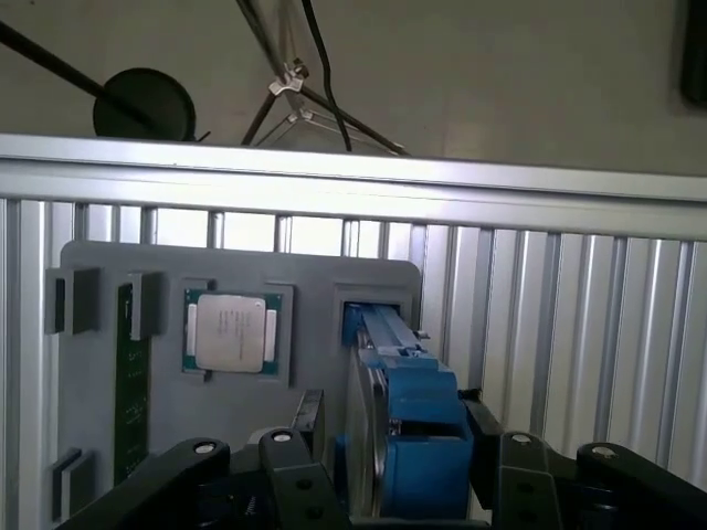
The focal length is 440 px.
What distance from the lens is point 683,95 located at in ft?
3.480

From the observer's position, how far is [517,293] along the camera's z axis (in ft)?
0.853

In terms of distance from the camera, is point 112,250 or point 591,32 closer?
point 112,250

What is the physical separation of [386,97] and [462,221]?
0.875 metres

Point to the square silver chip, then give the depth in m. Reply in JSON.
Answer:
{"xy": [230, 332], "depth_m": 0.235}

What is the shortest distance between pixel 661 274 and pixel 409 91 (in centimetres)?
89.3

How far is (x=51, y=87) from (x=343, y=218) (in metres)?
1.144

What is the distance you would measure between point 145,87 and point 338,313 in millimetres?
993

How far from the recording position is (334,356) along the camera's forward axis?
0.249 meters

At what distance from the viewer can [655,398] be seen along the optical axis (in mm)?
265

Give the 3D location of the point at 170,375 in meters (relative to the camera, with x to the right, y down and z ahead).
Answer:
(-0.104, 0.060, 0.248)

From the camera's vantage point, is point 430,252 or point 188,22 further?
point 188,22

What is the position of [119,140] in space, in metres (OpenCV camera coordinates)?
(-0.135, -0.076, 0.251)

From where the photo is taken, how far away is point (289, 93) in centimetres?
69.7

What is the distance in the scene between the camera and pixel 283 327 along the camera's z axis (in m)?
0.239

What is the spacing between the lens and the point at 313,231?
0.255m

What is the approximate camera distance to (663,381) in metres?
0.265
